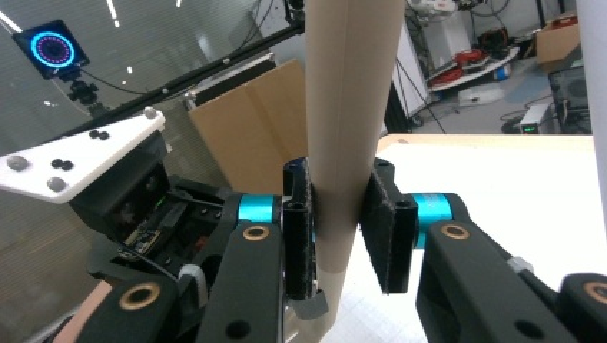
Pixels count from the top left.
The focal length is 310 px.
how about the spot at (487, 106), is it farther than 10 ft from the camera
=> No
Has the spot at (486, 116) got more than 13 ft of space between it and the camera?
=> No
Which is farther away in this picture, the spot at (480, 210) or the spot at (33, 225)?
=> The spot at (33, 225)
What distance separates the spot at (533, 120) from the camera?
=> Approx. 4.9 ft
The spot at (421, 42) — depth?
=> Approx. 9.8 ft
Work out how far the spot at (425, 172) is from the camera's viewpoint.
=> Approx. 1.6 ft
